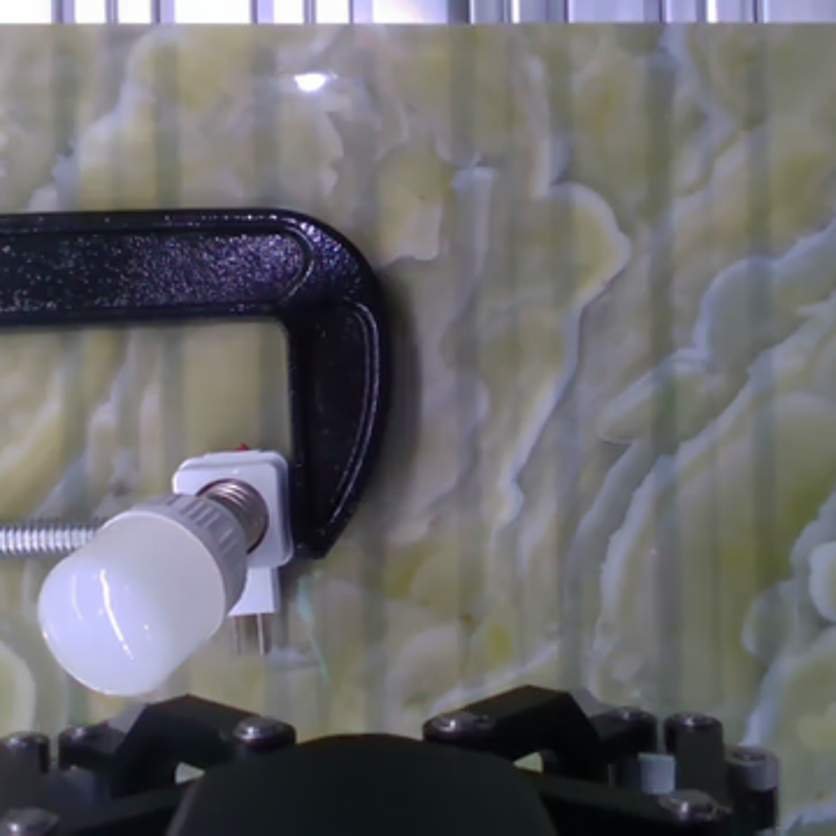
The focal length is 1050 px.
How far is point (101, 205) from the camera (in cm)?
42.1
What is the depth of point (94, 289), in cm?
40.9
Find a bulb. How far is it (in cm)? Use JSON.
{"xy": [142, 591], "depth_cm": 30.9}
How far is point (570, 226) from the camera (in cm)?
42.5
